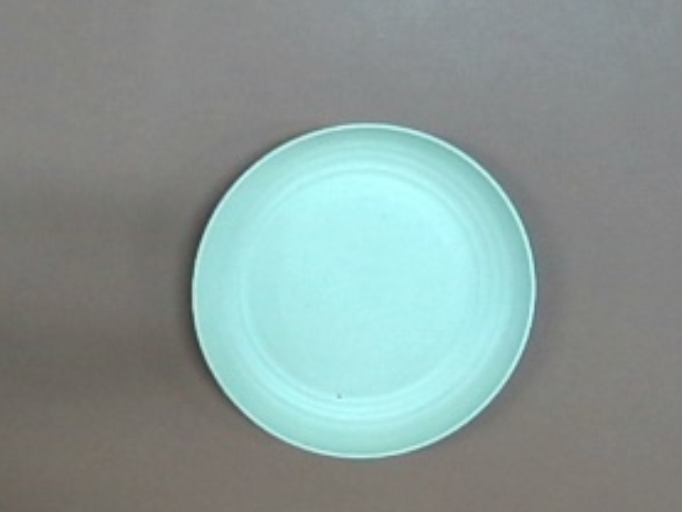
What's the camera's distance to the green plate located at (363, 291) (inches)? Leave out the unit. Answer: 25.5
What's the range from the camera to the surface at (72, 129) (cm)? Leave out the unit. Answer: 62.5
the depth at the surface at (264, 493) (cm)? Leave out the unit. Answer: 67.9
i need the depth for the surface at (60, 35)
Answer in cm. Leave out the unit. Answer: 61.4
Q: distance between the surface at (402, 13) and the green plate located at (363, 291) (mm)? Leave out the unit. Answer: 184
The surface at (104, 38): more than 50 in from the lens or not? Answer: no
